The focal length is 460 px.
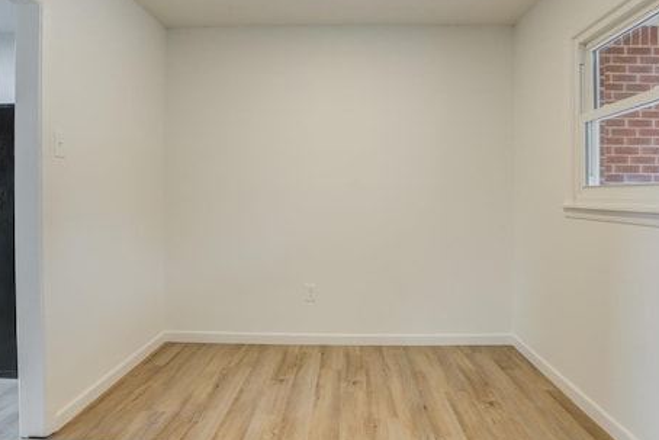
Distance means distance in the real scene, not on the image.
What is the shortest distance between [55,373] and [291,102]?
234cm

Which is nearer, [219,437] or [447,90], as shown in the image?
[219,437]

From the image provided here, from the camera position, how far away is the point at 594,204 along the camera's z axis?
2397 mm

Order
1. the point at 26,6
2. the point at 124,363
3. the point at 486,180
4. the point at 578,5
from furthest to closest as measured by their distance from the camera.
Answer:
the point at 486,180 > the point at 124,363 > the point at 578,5 > the point at 26,6

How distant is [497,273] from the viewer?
361 cm

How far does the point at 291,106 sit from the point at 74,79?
156 centimetres

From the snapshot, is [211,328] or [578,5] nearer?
[578,5]

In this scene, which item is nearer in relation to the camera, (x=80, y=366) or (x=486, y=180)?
(x=80, y=366)

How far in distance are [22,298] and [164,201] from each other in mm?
1567

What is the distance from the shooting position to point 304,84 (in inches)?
140

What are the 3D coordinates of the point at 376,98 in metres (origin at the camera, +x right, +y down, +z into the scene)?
(0.37, -0.95, 3.55)

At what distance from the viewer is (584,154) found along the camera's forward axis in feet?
8.46

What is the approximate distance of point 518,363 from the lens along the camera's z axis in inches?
127

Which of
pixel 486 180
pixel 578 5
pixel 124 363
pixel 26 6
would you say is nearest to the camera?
pixel 26 6

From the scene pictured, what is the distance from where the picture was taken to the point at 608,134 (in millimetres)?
2394

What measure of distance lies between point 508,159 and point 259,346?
94.9 inches

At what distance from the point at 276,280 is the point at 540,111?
7.44 feet

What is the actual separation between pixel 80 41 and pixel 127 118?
0.63 meters

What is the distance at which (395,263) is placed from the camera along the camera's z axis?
362 cm

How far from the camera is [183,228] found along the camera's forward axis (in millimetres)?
3685

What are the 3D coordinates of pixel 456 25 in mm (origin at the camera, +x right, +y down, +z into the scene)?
(975, -1495, 3488)

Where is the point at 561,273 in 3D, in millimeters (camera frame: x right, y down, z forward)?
(1393, 320, 2803)

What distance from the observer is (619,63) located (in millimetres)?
2321
